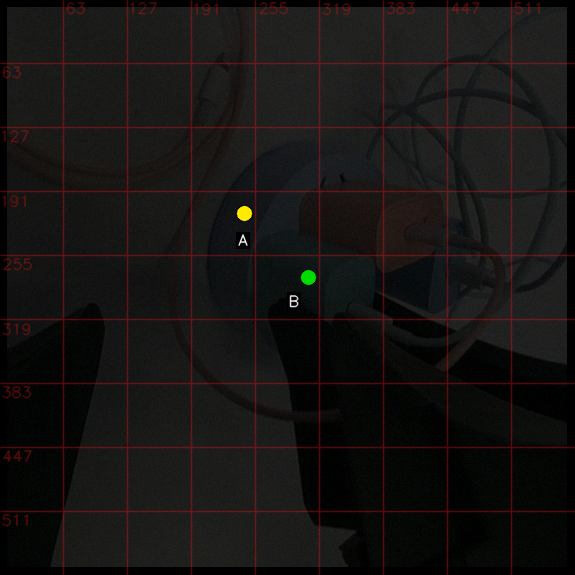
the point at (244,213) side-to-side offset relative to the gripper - 0.009 meters to the right.
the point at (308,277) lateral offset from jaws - 0.032 meters to the right.
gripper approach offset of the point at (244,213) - 0.071 meters.
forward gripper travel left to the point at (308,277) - 0.032 meters.
